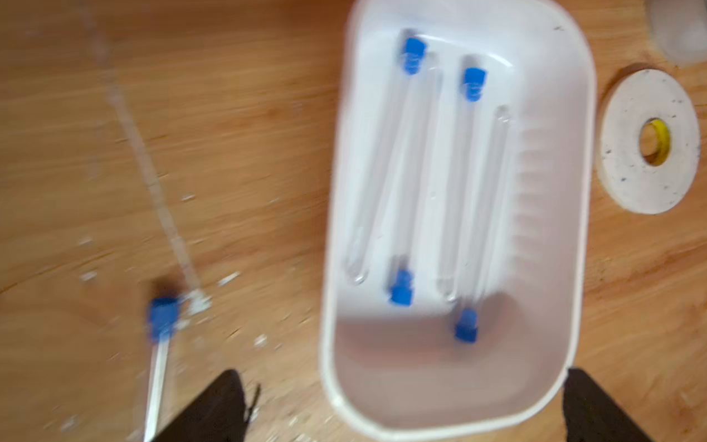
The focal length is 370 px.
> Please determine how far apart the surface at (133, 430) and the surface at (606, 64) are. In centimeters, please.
42.4
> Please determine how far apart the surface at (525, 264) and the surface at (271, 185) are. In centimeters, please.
19.0
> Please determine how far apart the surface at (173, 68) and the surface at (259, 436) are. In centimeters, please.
22.0
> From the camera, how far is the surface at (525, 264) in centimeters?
27.1
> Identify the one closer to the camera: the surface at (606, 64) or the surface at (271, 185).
surface at (271, 185)
